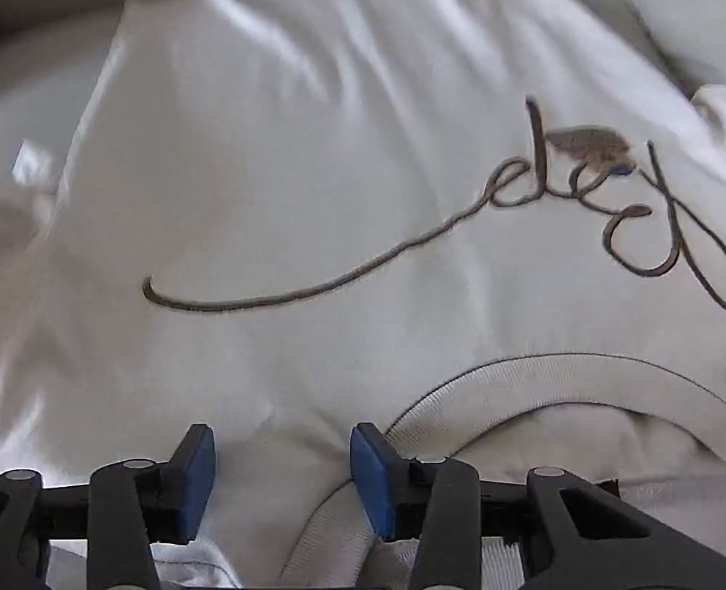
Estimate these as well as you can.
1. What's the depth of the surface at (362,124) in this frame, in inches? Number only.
11.9
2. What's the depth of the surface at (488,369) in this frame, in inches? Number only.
7.0
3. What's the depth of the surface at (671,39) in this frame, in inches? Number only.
15.1
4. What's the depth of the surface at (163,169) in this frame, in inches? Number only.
10.6
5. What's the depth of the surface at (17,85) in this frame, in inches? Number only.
16.6
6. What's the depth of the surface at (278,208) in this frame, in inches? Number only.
9.7
